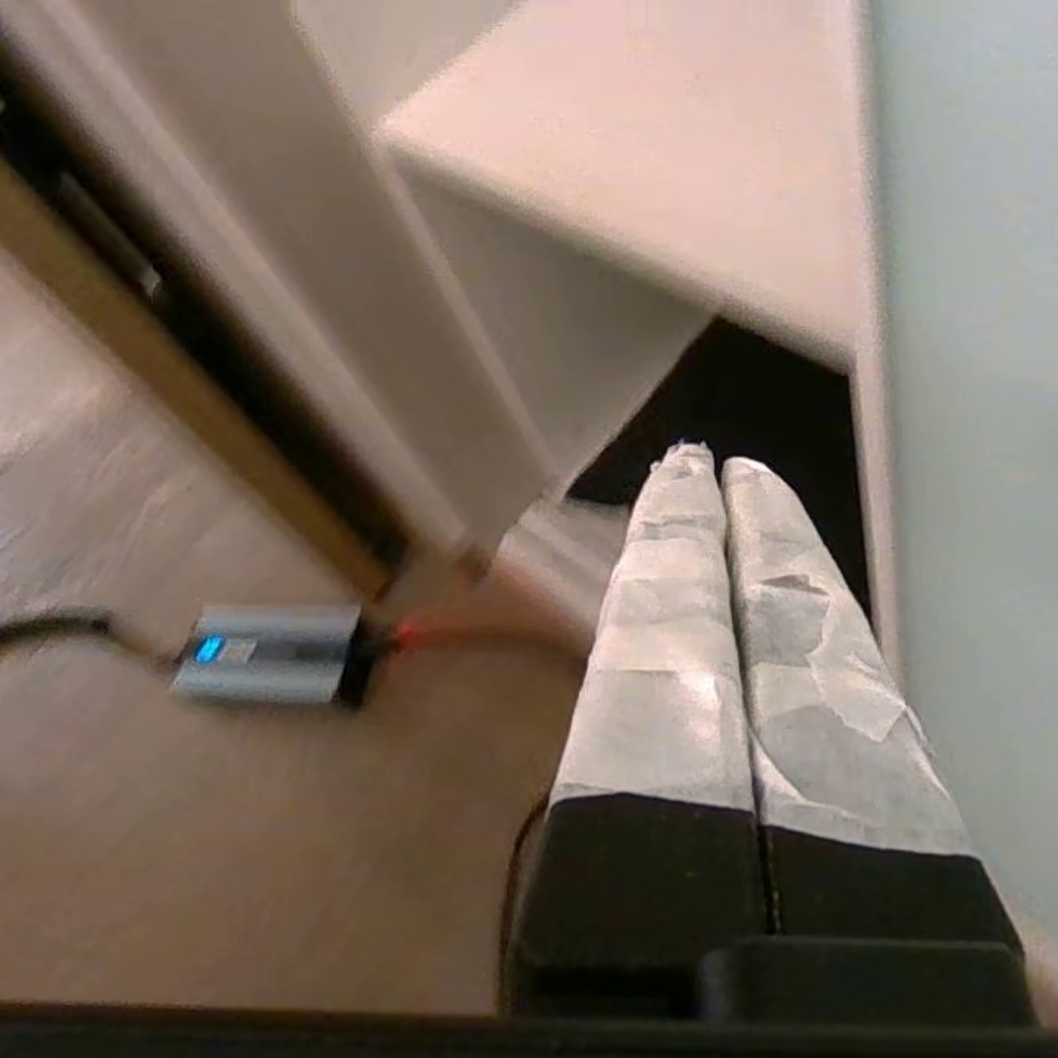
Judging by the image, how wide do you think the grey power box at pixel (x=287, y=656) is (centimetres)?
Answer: 11.7 cm wide.
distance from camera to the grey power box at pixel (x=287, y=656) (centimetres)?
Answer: Maybe 108.0 cm.
